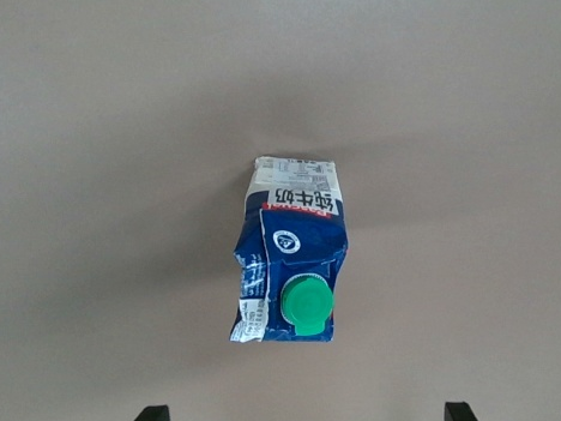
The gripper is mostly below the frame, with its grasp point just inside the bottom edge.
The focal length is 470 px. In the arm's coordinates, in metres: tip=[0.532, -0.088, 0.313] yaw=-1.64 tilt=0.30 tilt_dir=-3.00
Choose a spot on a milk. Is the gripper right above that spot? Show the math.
Milk: at (294, 270)
Where the gripper would land: (304, 258)
Offset right in the image: about -0.007 m
Offset up in the image: about -0.006 m
Image right, in the arm's axes = (cos(yaw), sin(yaw)) = (cos(-1.64), sin(-1.64)) = (-0.069, -0.998)
Image up, in the arm's axes = (-sin(yaw), cos(yaw)) = (0.998, -0.069)
Move = offset right * image right + offset up * image up = -0.007 * (-0.069, -0.998) + (-0.006) * (0.998, -0.069) = (-0.006, 0.007) m
Goal = tip + move = (0.532, -0.088) + (-0.006, 0.007) = (0.526, -0.081) m
Length of the move = sqrt((-0.006)^2 + 0.007^2) = 0.009 m
Lined up (within 0.02 m)? 0.009 < 0.02, so yes
